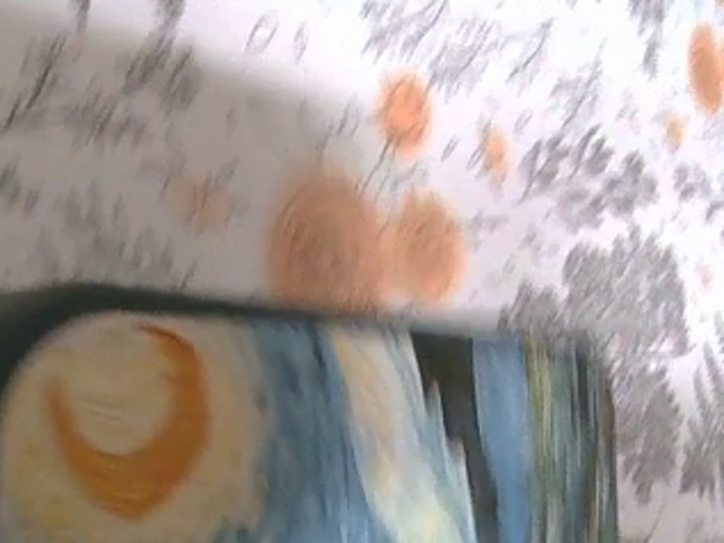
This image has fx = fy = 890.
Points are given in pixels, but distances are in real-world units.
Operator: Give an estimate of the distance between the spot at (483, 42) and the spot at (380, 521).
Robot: 20.3 cm
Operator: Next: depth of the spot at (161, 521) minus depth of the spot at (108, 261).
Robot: -8.0 cm
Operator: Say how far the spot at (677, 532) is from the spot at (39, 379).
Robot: 34.4 cm
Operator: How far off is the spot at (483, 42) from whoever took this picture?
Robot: 29.2 cm
